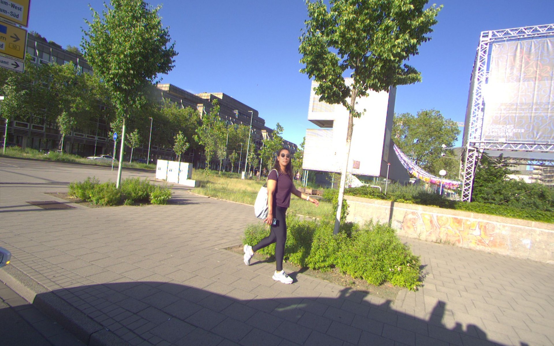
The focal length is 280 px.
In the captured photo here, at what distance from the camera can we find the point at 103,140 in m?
66.8

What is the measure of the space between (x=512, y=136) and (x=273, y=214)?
13.5 m

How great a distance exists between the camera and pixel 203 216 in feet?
25.4

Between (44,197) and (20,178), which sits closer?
(44,197)

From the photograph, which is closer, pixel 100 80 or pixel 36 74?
pixel 100 80

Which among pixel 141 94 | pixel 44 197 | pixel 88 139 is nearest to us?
pixel 44 197

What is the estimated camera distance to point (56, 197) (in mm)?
8470

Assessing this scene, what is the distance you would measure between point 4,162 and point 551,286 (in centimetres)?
2846

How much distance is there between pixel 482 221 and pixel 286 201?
6.29 meters

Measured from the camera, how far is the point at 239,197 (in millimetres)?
12163

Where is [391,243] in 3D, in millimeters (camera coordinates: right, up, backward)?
(1824, -967, -4571)

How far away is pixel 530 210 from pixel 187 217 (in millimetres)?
13805

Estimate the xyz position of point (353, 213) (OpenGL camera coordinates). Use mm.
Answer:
(2370, -1009, -9033)

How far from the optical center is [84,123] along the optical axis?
173 ft

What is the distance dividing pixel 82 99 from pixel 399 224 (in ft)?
199

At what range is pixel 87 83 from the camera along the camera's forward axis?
52.3 meters

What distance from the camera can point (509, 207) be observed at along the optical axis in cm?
1252

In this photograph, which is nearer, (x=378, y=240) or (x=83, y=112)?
(x=378, y=240)

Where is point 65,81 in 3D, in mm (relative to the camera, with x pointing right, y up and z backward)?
(-39332, 17680, -52736)

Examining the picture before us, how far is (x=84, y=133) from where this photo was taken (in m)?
65.2

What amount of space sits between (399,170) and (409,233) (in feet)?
131

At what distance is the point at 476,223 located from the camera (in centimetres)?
745

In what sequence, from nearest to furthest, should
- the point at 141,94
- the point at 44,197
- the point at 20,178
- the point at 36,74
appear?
1. the point at 44,197
2. the point at 141,94
3. the point at 20,178
4. the point at 36,74
